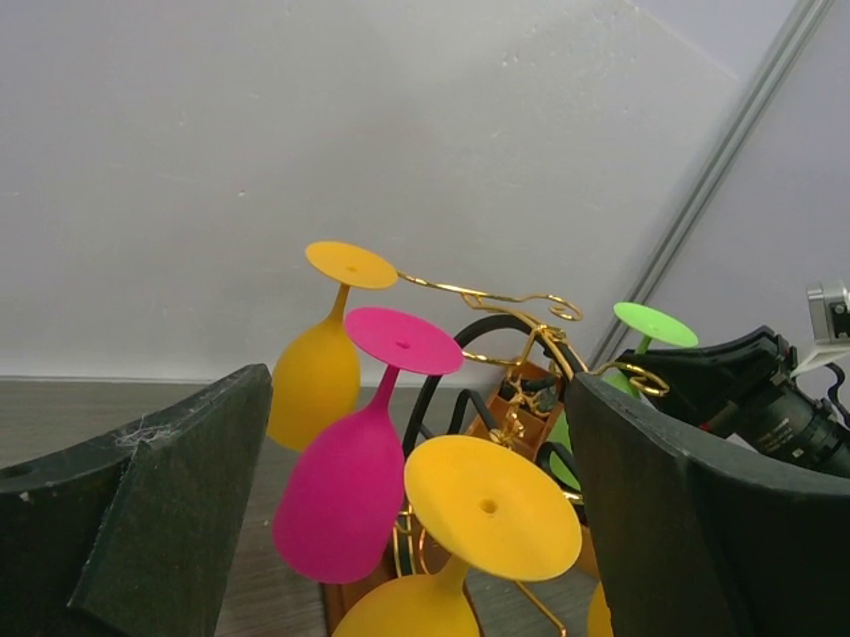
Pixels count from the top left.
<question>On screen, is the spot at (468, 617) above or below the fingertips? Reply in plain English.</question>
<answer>The spot at (468, 617) appears below the fingertips in the shot.</answer>
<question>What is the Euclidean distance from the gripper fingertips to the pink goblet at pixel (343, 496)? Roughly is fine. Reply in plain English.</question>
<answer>Straight-line range from the fingertips to the pink goblet at pixel (343, 496): 20 cm.</answer>
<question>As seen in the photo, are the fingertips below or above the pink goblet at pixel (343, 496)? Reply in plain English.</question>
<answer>The fingertips appear above the pink goblet at pixel (343, 496) in the photo.</answer>
